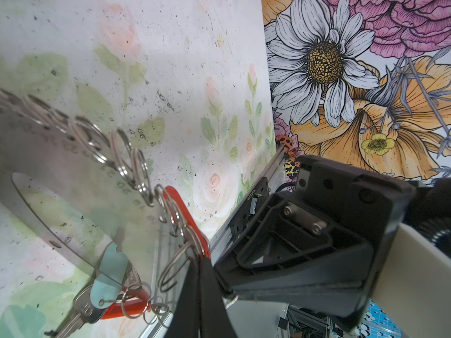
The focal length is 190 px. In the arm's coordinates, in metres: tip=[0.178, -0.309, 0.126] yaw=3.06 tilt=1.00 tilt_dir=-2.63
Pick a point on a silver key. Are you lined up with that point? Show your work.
Silver key: pixel (86, 313)
Where the gripper would land, going straight down: (92, 228)
Error right in the image ~ -0.004 m
Error up in the image ~ -0.066 m
Image right, in the arm's axes = (cos(yaw), sin(yaw)) = (cos(3.06), sin(3.06)) = (-0.997, 0.082)
Image up, in the arm's axes = (-sin(yaw), cos(yaw)) = (-0.082, -0.997)
Move = error right * image right + error up * image up = -0.004 * (-0.997, 0.082) + (-0.066) * (-0.082, -0.997) = (0.009, 0.065) m
New position = tip + move = (0.178, -0.309) + (0.009, 0.065) = (0.187, -0.244) m
Distance to move = sqrt(0.009**2 + 0.065**2) = 0.066 m
Lined up (within 0.02 m)? 0.066 >= 0.02, so no
